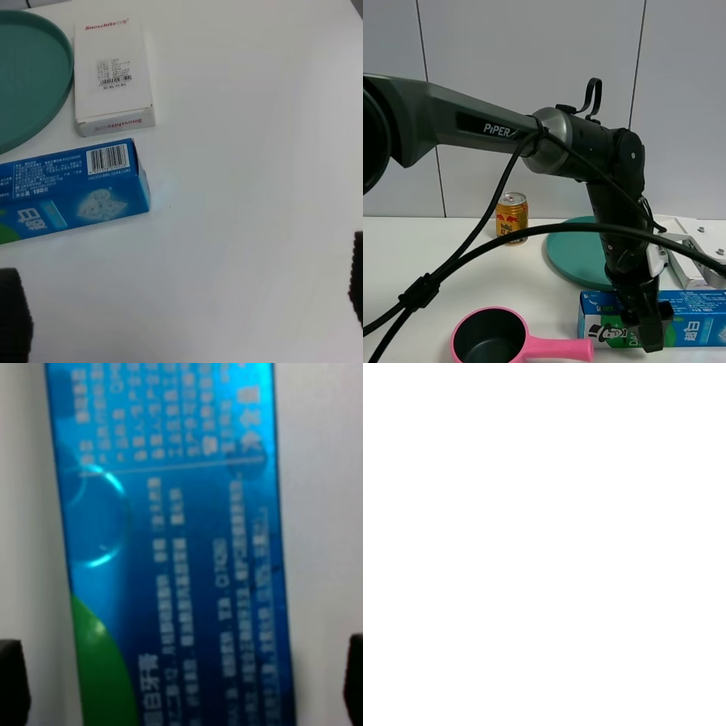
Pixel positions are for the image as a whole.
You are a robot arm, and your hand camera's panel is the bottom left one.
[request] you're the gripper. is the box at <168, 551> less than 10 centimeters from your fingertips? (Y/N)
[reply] Y
